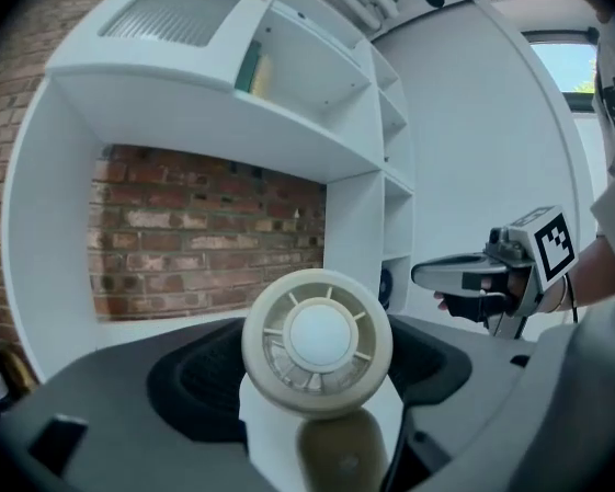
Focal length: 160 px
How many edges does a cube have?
Twelve edges

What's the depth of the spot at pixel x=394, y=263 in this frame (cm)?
65.7 cm

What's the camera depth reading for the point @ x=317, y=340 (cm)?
8.5 cm

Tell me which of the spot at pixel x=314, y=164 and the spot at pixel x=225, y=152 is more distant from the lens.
the spot at pixel x=314, y=164

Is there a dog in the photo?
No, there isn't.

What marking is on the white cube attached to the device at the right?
It has a black and white square marker pattern on it.

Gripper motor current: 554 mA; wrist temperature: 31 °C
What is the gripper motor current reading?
554 mA

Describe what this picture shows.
A gripper holds a round, cream-coloured object with a spoked face in front of white shelving and a brick wall, while a hand on the right holds another gripper-like device.

